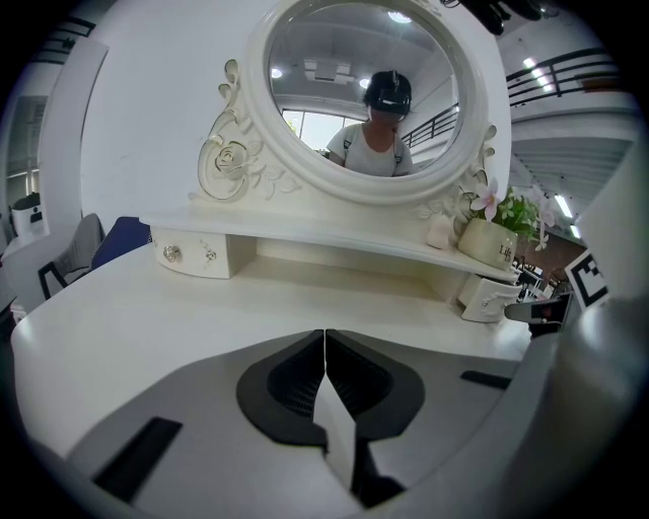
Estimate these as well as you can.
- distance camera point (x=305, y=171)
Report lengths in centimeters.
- 24.4 centimeters
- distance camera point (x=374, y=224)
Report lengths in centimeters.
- 28.7 centimeters
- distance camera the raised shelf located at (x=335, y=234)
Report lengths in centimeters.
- 19.0 centimeters
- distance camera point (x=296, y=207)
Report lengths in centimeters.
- 28.0 centimeters
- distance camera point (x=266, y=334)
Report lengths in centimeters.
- 14.6 centimeters
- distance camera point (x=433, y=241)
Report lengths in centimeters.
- 23.1 centimeters
